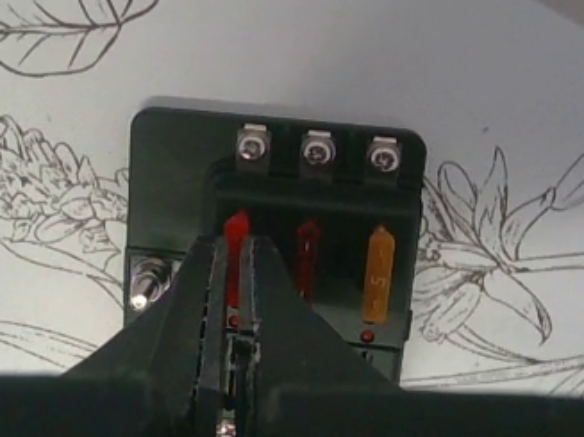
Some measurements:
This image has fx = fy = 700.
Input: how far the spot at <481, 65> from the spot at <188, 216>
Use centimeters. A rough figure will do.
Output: About 8 centimeters
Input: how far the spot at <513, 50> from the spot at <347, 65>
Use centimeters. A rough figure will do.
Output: About 4 centimeters
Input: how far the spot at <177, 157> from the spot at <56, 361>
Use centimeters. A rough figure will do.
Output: About 7 centimeters
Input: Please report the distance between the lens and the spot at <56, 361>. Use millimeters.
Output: About 190 millimeters
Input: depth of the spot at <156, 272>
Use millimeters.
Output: About 172 millimeters
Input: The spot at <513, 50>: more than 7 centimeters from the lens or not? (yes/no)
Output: Yes
